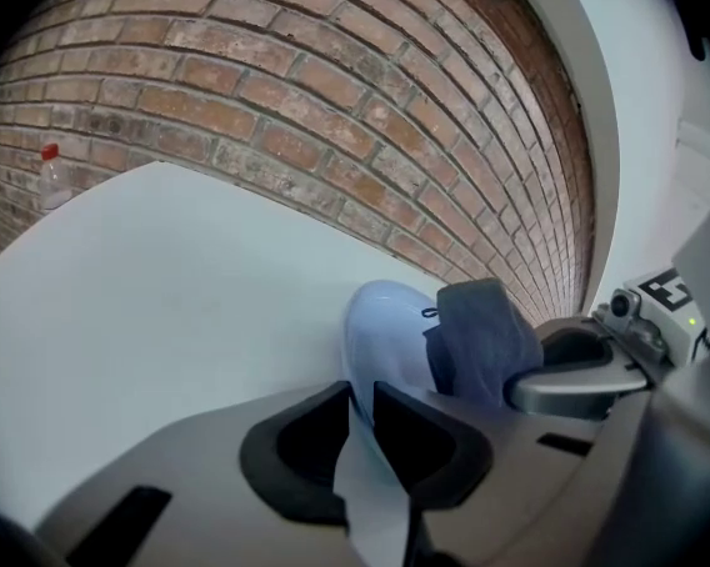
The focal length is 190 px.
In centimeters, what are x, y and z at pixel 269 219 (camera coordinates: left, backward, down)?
(13.0, -26.8, -9.9)

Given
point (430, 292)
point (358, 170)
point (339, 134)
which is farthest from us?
point (430, 292)

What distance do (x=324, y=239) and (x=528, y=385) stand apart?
32.0cm

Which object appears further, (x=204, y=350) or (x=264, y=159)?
(x=264, y=159)

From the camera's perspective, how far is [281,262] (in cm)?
21.9

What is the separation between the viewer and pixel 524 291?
28.80 inches

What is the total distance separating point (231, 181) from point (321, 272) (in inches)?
9.29

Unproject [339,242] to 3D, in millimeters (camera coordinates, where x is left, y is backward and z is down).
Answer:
(29, -344, -75)

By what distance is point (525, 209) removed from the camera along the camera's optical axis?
42.2 cm

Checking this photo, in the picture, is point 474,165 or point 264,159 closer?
point 264,159

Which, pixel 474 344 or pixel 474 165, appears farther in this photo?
pixel 474 165

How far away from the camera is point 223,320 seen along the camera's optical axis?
13.2cm

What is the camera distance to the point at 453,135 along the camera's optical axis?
0.287m

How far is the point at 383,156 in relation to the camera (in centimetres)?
30.3

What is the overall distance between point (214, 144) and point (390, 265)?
40.6 cm

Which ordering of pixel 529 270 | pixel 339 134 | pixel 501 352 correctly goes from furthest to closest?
1. pixel 529 270
2. pixel 339 134
3. pixel 501 352

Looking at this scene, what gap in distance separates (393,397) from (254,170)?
36.7 centimetres

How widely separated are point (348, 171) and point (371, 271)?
0.186 metres

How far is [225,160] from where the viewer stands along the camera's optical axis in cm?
25.1

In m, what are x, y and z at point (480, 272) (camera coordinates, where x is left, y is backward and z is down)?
(-0.422, -0.562, -0.040)

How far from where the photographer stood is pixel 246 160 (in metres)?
0.261

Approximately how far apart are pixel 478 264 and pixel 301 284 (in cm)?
55.5

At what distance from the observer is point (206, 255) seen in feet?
0.519
